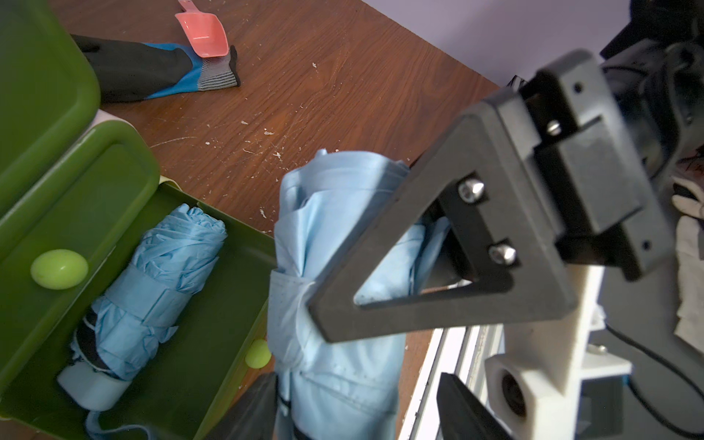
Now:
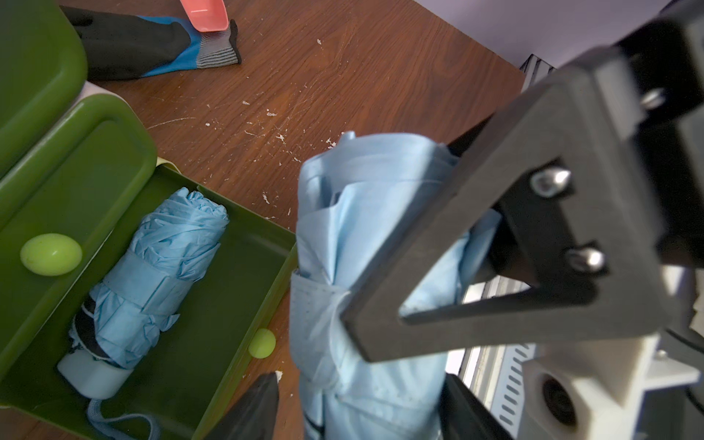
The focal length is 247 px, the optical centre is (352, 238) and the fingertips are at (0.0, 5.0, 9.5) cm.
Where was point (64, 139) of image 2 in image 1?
[76, 162]
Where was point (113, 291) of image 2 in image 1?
[114, 304]
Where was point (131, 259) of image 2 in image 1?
[133, 273]
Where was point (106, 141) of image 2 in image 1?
[114, 162]
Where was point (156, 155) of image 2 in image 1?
[159, 174]
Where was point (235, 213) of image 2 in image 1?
[233, 228]
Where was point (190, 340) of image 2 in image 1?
[188, 352]
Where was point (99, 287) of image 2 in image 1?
[101, 300]
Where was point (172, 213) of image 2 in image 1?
[173, 229]
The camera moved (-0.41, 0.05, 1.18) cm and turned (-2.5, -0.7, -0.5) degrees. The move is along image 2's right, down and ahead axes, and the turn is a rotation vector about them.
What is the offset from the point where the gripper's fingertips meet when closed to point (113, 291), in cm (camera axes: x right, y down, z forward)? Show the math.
Match in image 1: (114, 304)
Lens distortion: small
Corrected for the turn = (114, 304) rotated by (2.5, 0.7, 0.5) degrees = (122, 290)
Disparity in x = 122 - 113 = 9 px, too small to triangulate
Depth by eye ~ 19.2 cm
Right of the camera ~ -18.7 cm
Down from the camera ~ 3.7 cm
From the fingertips = (right, down, depth) - fingertips = (-18.7, 3.7, 19.2) - (0.0, 5.0, 9.5) = (-18.7, -1.3, 9.7) cm
Would the fingertips close on that exact spot? no
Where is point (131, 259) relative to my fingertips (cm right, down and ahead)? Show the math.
Match in image 1: (133, 273)
Lens distortion: small
Corrected for the turn = (133, 273) rotated by (2.5, 0.7, 0.5) degrees = (139, 260)
Disparity in x = 139 - 131 = 8 px, too small to triangulate
Depth by eye ~ 19.9 cm
Right of the camera ~ -17.8 cm
Down from the camera ~ 1.5 cm
From the fingertips = (right, down, depth) - fingertips = (-17.8, 1.5, 19.9) - (0.0, 5.0, 9.5) = (-17.8, -3.5, 10.4) cm
Would the fingertips close on that exact spot? no
